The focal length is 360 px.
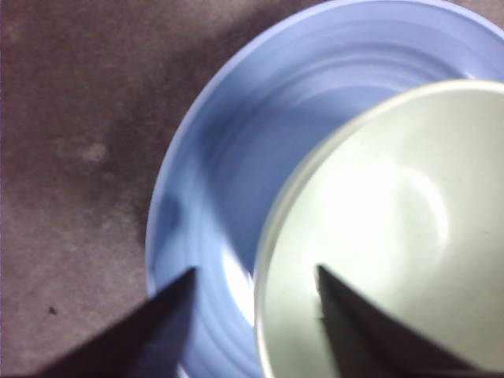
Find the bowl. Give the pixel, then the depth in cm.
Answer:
[394, 237], 16.8 cm

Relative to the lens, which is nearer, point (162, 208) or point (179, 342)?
point (179, 342)

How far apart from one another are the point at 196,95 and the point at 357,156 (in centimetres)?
7.4

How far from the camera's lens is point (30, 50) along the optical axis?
0.139 m

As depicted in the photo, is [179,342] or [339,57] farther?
[339,57]

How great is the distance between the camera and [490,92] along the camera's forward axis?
0.376ft

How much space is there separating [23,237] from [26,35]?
0.080 metres

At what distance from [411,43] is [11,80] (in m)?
0.164

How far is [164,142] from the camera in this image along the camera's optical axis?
0.154 meters

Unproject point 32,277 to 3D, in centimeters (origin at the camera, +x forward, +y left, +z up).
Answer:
(15.0, 9.4, -3.7)

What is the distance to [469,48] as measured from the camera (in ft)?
0.512

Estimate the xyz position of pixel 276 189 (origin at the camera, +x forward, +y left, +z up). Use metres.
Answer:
(0.161, -0.008, 0.000)

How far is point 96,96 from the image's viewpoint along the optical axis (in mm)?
146

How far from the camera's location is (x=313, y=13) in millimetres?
133

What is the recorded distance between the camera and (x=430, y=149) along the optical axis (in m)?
0.149

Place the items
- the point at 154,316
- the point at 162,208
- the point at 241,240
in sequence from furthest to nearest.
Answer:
the point at 241,240 → the point at 162,208 → the point at 154,316

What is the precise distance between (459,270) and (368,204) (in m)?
0.050

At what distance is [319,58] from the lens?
0.150 meters
